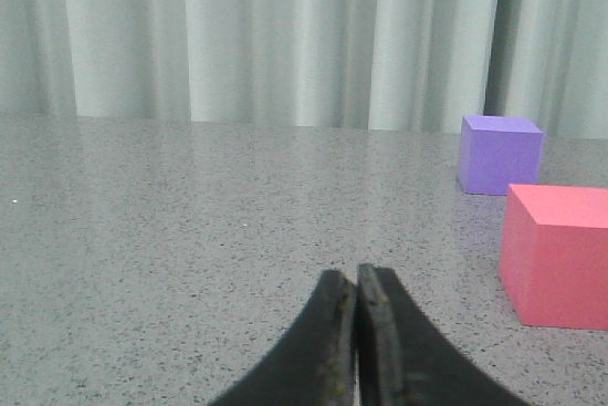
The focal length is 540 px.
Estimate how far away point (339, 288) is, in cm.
10.7
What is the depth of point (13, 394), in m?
0.232
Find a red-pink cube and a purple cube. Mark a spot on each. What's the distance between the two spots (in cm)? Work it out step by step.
Red-pink cube: pixel (576, 245), depth ~ 27.9 cm
Purple cube: pixel (500, 147), depth ~ 47.3 cm
Gap across the image ~ 6.3 cm
Depth gap = 47.3 - 27.9 = 19.4 cm
Total distance = sqrt(gap across the image**2 + depth gap**2) = sqrt(6.3**2 + 19.4**2) = 20.4 cm
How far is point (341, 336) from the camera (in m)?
0.089
